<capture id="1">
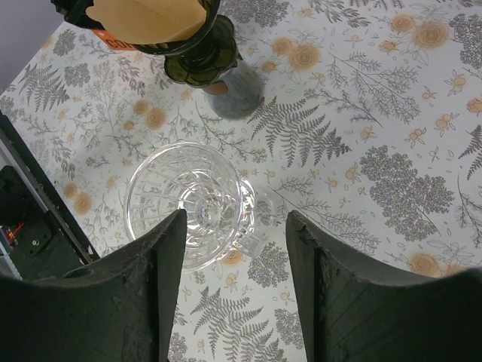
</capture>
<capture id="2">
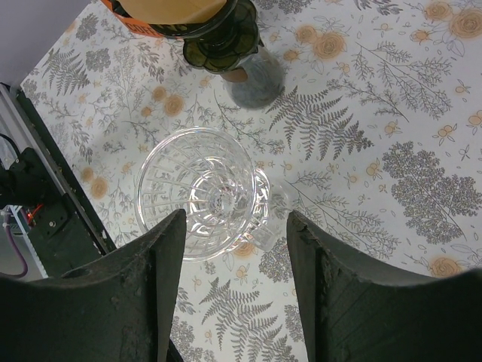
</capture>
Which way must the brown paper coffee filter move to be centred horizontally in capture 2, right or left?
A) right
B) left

A

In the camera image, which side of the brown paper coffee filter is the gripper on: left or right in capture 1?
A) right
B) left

A

